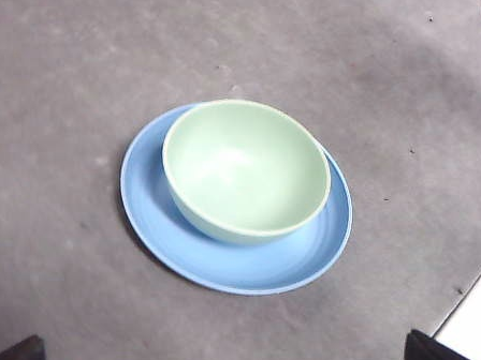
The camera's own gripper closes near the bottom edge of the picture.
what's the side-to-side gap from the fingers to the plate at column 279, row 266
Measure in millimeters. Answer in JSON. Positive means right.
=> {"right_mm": 42}
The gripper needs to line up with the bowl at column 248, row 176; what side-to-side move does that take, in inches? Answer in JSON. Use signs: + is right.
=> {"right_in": 0.7}
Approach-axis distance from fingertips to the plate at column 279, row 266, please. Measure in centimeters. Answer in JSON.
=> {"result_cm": 26.1}
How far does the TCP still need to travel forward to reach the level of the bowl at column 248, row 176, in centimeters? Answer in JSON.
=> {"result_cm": 33.6}
